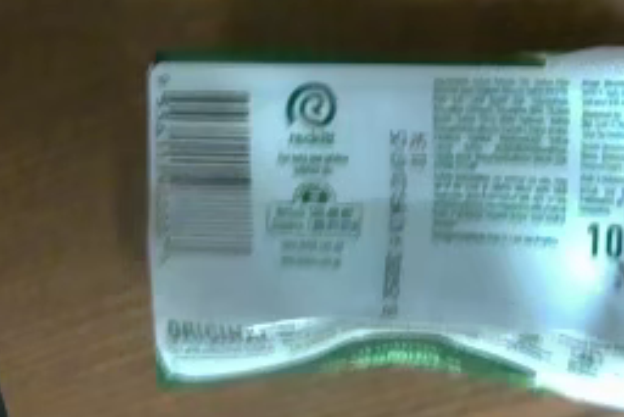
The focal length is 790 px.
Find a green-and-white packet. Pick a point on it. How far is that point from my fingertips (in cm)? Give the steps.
Where the fingertips would meet: at (381, 397), depth ~ 9.5 cm
Green-and-white packet: at (425, 215), depth ~ 11.8 cm
Ahead = object depth - fingertip depth = 11.8 - 9.5 = 2.3 cm
Right of the fingertips ~ 0.7 cm
Down from the fingertips ~ -1.9 cm
Distance = sqrt(ahead**2 + right**2 + down**2) = sqrt(2.3**2 + 0.7**2 + (-1.9)**2) = 3.1 cm
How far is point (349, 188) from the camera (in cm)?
12.0
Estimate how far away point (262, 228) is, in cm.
12.2
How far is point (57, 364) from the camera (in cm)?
16.5
